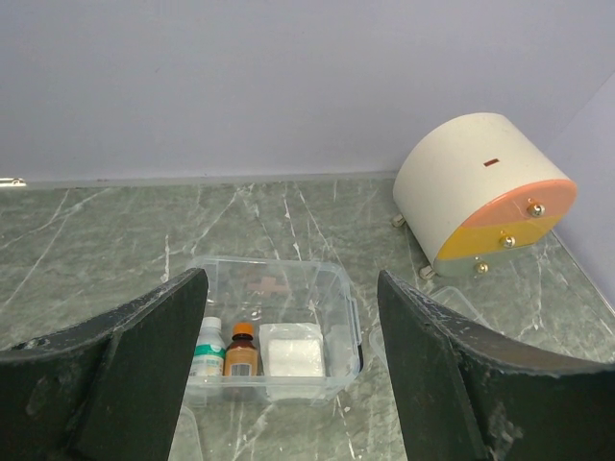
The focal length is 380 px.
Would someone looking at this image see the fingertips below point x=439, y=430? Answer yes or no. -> No.
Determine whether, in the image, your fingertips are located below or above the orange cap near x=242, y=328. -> In the image, the fingertips are above the orange cap near x=242, y=328.
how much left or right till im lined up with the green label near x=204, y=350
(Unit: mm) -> Just about 137 millimetres to the left.
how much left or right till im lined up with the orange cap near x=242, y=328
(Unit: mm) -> Just about 94 millimetres to the left.
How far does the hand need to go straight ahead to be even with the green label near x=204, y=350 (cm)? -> Approx. 11.7 centimetres.
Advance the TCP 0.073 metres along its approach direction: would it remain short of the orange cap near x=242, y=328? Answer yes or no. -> yes
